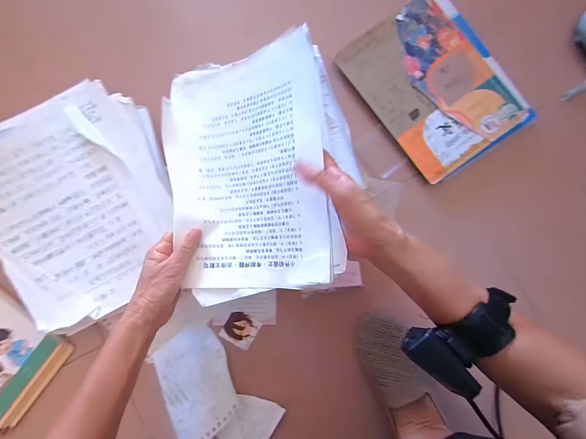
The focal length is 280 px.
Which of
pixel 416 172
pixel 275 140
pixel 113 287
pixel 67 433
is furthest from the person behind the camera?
pixel 416 172

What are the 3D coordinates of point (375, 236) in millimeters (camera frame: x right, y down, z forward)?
(80, 16, 275)

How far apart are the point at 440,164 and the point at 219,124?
1.098 feet

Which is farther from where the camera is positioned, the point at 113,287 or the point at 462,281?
the point at 113,287

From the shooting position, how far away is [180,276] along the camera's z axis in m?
0.340

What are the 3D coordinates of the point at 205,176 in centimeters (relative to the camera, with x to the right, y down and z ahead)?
(-12.0, -6.0, 38.2)

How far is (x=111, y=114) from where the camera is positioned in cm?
41.2

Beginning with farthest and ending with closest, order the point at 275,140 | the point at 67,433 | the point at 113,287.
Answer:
the point at 113,287 → the point at 275,140 → the point at 67,433

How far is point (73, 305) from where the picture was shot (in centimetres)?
38.4

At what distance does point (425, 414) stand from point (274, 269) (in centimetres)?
27.1

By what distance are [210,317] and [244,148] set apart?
261 mm

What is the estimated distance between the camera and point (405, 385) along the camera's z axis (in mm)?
379

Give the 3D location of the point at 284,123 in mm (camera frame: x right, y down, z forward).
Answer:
(-10, -116, 340)

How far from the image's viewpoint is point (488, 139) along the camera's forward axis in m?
0.430

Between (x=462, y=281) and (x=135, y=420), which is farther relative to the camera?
(x=135, y=420)

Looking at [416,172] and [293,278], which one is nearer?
[293,278]

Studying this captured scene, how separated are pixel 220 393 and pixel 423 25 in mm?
636

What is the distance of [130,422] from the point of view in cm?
40.1

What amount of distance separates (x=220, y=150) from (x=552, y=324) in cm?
97.5

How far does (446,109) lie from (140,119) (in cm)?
46.9

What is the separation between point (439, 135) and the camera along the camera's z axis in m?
0.435

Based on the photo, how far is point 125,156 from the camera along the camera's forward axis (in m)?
0.409

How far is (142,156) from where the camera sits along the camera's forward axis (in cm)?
41.1
